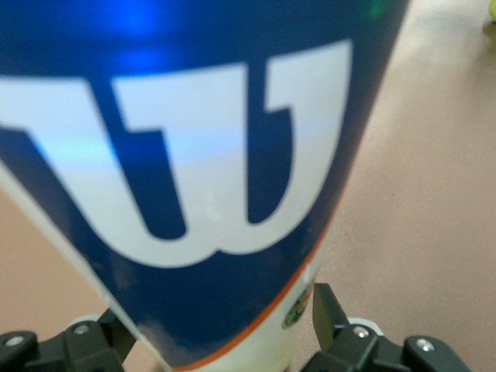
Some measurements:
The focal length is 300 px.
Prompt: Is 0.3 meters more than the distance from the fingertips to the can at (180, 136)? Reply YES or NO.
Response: YES

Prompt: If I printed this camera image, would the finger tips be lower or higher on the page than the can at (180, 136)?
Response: lower

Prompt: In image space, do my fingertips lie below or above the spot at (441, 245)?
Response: below

